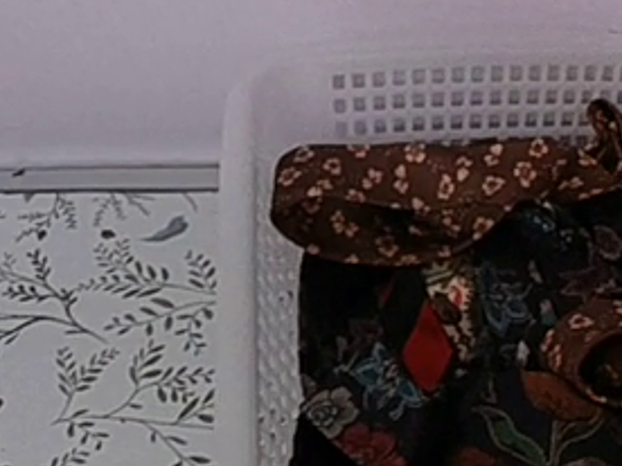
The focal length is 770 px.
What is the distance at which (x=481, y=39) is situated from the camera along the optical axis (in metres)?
0.387

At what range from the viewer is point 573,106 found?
0.397 metres

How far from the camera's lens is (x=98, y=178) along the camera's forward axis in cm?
48.1

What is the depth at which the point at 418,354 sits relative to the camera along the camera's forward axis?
0.339 meters

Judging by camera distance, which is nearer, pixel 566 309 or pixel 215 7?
pixel 566 309

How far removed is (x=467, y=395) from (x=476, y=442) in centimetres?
2.7

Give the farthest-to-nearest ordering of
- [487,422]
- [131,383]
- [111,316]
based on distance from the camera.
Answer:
[111,316] → [131,383] → [487,422]

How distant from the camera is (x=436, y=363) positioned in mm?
333

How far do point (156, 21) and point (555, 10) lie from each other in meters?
0.215

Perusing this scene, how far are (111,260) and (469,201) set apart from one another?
212mm

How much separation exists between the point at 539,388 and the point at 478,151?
0.136m

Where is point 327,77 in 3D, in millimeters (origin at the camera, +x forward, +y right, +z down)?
(384, 9, -78)

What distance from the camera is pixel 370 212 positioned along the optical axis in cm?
37.0

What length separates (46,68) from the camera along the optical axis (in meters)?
0.439

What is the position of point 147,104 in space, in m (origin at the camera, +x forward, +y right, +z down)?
(0.457, -0.098, -0.079)

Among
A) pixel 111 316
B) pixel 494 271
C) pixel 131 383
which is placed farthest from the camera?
pixel 111 316

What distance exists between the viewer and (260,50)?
42.2 cm

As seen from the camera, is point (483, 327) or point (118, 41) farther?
point (118, 41)

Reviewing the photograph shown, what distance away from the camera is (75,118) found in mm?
469

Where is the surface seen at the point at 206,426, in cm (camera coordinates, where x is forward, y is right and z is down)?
(36.5, -5.1, 9.4)

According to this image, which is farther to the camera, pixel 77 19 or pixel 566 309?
pixel 77 19

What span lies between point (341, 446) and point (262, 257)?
89 millimetres

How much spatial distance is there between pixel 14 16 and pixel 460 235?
0.906 feet
